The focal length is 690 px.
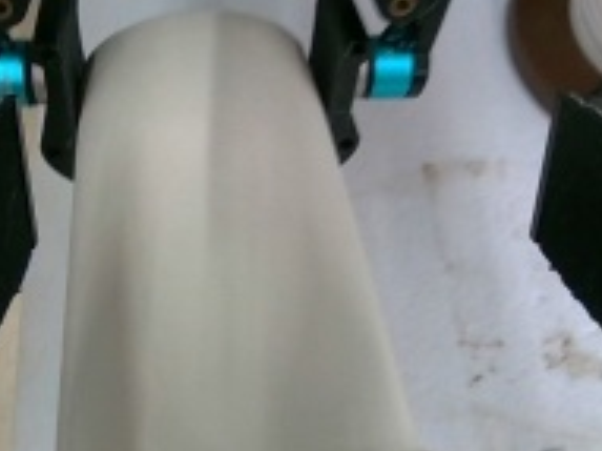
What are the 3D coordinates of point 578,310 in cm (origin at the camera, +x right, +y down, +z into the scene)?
(8.9, 2.7, 23.6)

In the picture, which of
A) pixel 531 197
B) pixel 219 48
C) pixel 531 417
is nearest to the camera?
pixel 219 48

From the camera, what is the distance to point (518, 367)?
22.7cm

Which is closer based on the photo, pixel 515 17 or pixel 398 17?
pixel 398 17

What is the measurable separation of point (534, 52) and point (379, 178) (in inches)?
3.05

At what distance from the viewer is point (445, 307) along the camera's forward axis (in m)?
0.232

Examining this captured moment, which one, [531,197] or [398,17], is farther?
[531,197]

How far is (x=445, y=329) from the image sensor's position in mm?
229

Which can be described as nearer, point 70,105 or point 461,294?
point 70,105

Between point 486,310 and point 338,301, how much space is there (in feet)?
0.431

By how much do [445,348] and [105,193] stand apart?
13.9cm

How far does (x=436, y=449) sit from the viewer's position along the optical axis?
0.216 metres

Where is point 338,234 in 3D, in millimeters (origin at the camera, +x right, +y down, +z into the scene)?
(6, 2, 125)

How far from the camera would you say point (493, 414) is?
0.725 ft

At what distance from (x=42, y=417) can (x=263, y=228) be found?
12.9cm

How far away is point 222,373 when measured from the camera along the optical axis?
0.334ft

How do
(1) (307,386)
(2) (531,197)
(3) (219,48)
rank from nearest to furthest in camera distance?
(1) (307,386) < (3) (219,48) < (2) (531,197)

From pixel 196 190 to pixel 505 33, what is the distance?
19.8 centimetres

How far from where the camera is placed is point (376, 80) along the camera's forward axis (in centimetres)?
15.4

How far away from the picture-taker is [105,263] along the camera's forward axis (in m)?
0.117

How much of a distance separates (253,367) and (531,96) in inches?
7.89

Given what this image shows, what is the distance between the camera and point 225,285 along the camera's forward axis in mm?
110

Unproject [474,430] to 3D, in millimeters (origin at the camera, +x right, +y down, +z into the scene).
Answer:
(52, 62, 219)
